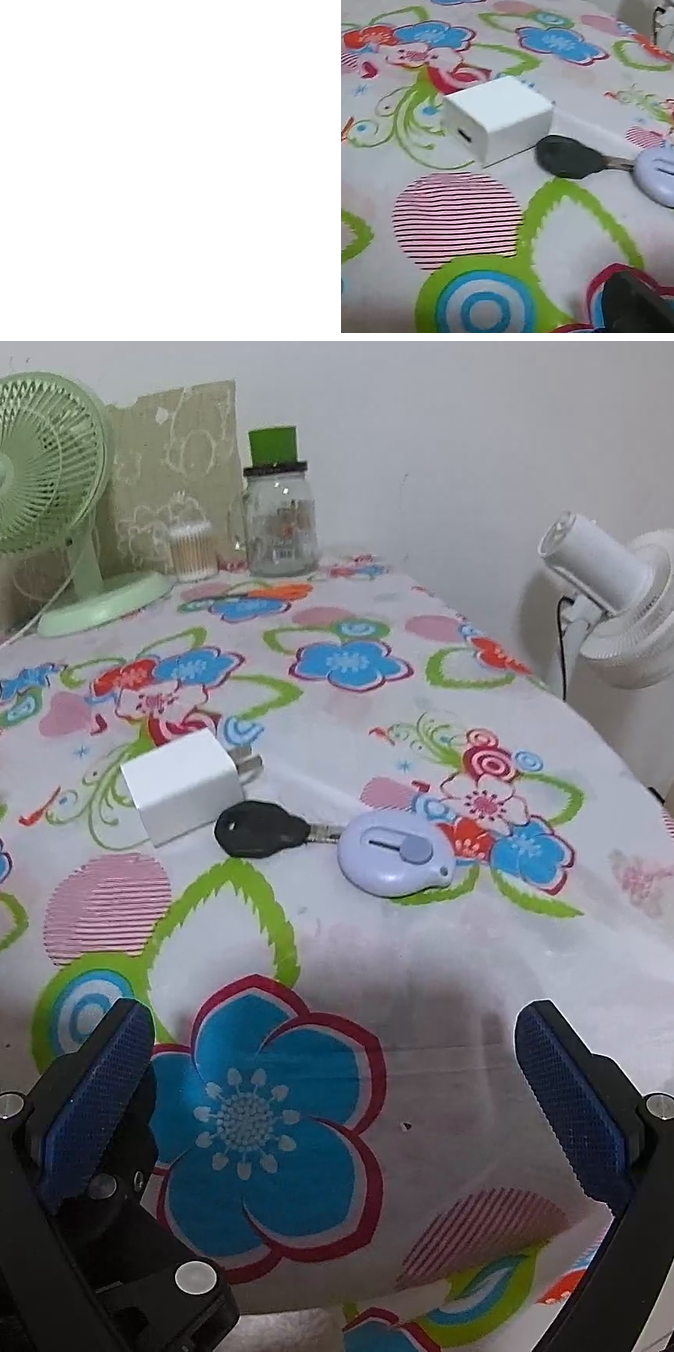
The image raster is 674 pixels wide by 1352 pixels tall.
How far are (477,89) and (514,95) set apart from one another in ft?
0.065

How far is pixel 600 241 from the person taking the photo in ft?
0.544

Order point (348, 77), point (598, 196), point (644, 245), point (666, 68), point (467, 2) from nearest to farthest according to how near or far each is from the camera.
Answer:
point (644, 245)
point (598, 196)
point (348, 77)
point (666, 68)
point (467, 2)

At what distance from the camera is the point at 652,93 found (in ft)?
0.930

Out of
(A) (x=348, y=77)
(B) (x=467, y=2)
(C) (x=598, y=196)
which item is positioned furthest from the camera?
(B) (x=467, y=2)

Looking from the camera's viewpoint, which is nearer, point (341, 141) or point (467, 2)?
point (341, 141)

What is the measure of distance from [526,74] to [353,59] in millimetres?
131

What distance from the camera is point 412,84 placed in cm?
24.7

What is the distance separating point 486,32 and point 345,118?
16.8cm

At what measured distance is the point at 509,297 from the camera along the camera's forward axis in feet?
0.455

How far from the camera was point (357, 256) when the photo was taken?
0.470 feet

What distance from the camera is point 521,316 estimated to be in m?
0.133

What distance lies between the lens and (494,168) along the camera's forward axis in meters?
0.193

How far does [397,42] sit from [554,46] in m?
0.133

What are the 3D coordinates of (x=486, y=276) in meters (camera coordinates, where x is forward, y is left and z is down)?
(0.144, 0.008, 0.043)

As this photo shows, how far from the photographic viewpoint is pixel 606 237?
168 mm

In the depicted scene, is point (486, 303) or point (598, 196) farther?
point (598, 196)

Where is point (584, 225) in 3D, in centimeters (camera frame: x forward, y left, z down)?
(17.1, -3.5, 2.6)

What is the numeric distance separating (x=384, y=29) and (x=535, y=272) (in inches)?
10.76

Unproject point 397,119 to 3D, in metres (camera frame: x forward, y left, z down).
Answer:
(0.217, 0.063, -0.028)

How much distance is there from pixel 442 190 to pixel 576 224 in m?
0.064

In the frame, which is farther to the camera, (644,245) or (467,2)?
(467,2)

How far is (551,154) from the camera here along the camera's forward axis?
201mm
